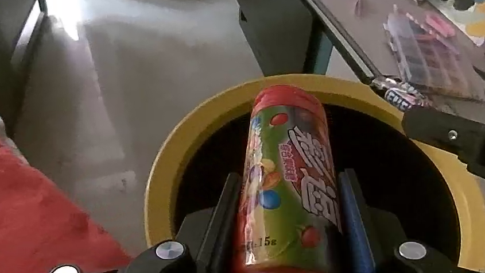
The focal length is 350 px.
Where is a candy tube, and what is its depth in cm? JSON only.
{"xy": [287, 195], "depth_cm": 9.2}
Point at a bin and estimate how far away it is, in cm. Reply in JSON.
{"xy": [161, 172], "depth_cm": 24.3}
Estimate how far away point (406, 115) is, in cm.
18.3
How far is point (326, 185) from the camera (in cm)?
10.0
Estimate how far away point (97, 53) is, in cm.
110.3
